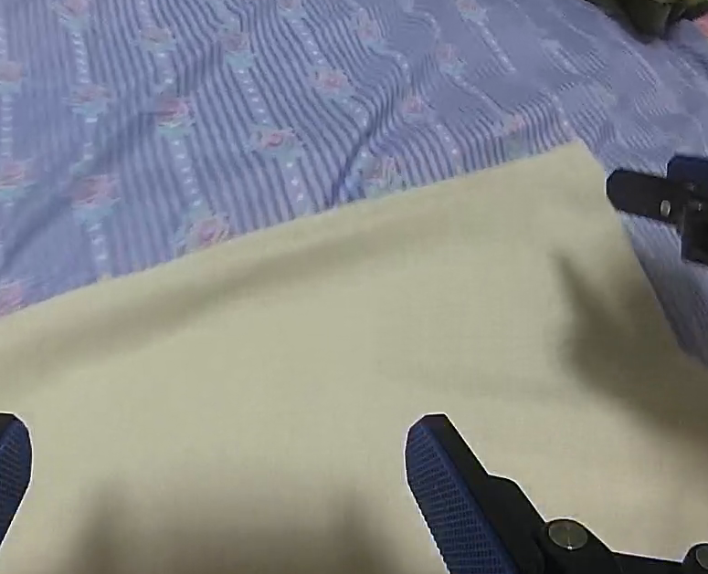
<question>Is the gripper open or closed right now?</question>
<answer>It is open.</answer>
<question>Let me check the distance from the spot at (43, 63) to the spot at pixel (665, 272).</question>
<answer>40.7cm</answer>
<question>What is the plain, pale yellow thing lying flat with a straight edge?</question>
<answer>It looks like a piece of plain cloth spread out flat.</answer>
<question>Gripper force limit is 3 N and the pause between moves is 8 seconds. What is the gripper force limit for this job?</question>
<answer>The gripper force limit is 3 N.</answer>
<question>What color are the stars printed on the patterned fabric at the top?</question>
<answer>The patterned fabric has flowers printed on it, not stars, and they are pinkish.</answer>
